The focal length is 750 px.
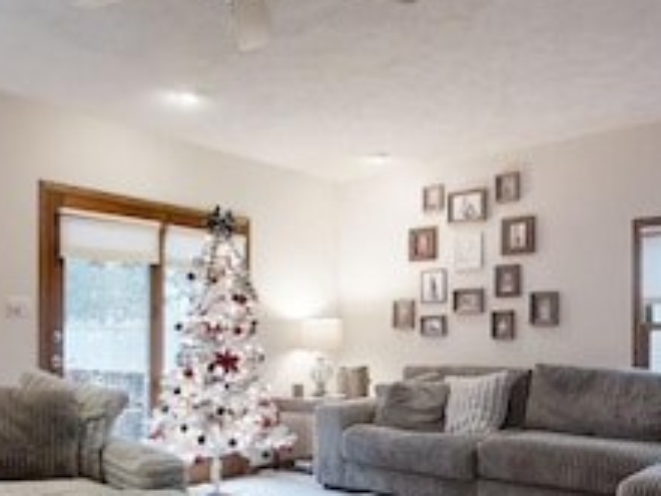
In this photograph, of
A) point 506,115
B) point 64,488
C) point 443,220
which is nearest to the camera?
point 64,488

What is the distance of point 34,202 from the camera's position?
4438mm

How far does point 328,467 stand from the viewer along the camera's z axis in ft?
17.3

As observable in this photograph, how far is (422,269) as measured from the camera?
20.7 feet

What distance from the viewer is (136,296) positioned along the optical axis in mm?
5088

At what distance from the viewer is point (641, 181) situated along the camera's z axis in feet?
17.6

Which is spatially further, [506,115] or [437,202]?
[437,202]

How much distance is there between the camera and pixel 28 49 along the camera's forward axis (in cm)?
372

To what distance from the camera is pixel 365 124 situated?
5185 mm

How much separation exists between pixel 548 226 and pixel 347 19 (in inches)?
109

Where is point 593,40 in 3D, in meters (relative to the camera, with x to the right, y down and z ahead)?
(1.21, -0.95, 3.89)

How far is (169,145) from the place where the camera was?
5.36 m

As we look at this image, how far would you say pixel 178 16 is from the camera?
3.40m

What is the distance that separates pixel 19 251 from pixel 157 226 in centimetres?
108

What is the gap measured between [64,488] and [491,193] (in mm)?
4157

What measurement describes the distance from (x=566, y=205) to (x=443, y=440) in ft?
6.45

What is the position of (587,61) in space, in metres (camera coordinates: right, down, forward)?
(1.27, -0.92, 4.16)

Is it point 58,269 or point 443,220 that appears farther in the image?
point 443,220

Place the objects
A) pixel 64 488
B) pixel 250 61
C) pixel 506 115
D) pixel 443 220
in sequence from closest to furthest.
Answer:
pixel 64 488 < pixel 250 61 < pixel 506 115 < pixel 443 220

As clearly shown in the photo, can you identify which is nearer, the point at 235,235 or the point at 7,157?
the point at 7,157

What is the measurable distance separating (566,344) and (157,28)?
11.8 ft

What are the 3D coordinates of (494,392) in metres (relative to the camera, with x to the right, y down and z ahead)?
(1.05, 0.98, 5.09)

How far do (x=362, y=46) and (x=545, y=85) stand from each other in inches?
48.2
